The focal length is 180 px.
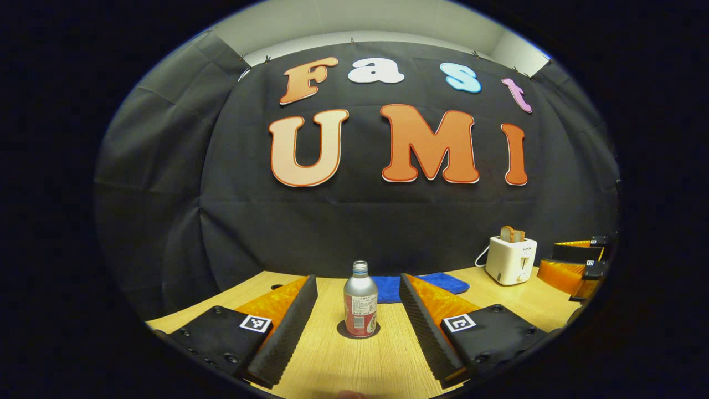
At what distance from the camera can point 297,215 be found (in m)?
0.610

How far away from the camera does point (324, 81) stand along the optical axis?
550 millimetres

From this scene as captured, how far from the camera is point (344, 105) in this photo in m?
0.558

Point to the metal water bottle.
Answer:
(360, 302)

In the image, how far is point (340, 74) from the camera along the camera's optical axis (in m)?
0.542

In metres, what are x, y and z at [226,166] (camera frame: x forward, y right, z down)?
(0.595, -0.545, -0.177)

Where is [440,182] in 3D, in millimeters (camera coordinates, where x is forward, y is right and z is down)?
(569, 303, -84)

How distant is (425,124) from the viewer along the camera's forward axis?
1.770ft

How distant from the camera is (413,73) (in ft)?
1.693

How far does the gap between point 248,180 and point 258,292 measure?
18.90 inches

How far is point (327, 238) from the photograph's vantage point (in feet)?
2.006

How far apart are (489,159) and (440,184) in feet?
0.909

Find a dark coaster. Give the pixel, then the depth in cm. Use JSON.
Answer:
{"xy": [343, 332], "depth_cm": 30.9}

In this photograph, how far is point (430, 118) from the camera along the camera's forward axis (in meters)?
0.541

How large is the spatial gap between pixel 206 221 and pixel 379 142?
0.822m

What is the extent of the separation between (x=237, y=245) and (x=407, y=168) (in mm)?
748
